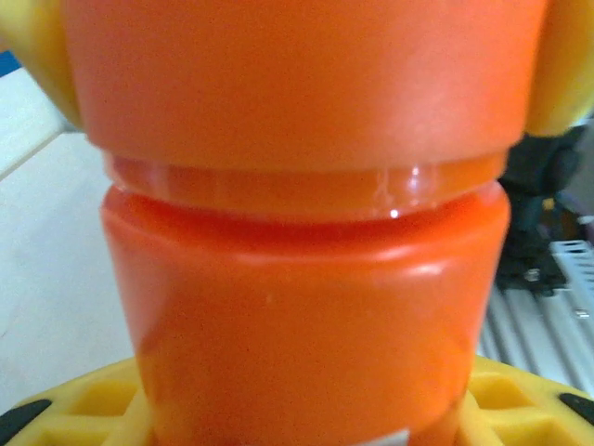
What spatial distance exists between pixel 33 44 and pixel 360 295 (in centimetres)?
4.7

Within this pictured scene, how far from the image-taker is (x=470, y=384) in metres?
0.067

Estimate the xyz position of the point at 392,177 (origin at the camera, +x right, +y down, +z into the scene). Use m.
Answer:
(0.011, -0.005, 0.043)

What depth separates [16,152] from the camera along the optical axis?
0.655 meters

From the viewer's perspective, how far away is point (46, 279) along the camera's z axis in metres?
0.428

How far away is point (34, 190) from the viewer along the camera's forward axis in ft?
1.889

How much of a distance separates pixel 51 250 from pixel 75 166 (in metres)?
0.219

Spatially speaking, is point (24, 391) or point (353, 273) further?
point (24, 391)

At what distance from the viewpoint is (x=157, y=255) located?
1.84 inches

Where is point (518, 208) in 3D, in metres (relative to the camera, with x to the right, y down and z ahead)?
(0.230, -0.014, 0.378)

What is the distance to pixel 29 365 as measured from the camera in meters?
0.344

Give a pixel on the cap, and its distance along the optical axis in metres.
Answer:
(297,65), 0.037 metres

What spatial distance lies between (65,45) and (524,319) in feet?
1.319

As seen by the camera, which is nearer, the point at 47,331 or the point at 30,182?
the point at 47,331

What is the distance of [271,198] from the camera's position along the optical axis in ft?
0.144

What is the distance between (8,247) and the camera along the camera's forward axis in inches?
18.73

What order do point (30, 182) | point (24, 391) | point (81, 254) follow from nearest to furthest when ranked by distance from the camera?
1. point (24, 391)
2. point (81, 254)
3. point (30, 182)

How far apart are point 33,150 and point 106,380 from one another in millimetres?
799
